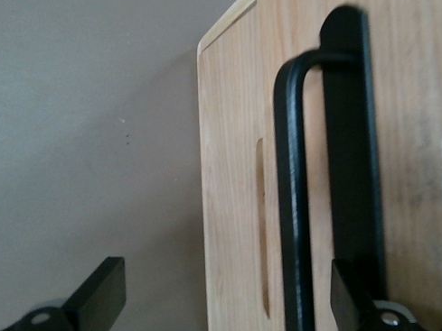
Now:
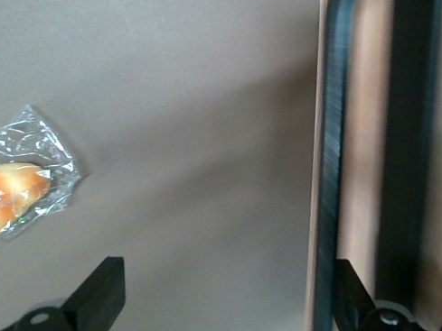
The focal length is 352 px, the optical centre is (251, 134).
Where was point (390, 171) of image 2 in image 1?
moved
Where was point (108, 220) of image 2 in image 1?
out of view
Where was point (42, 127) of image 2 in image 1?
out of view
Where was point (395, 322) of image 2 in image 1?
on the gripper
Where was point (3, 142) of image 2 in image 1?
out of view
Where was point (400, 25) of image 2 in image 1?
moved
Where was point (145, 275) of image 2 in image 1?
out of view
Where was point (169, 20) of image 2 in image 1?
out of view
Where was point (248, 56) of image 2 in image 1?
out of view
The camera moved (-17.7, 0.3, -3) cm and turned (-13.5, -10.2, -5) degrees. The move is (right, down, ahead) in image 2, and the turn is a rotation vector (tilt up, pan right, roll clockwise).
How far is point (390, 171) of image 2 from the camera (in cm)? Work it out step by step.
In image 1: it moved, so can't triangulate
Estimated depth: about 13.1 cm
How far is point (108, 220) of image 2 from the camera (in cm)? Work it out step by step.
In image 1: out of view, so can't triangulate
Estimated depth: about 33.9 cm
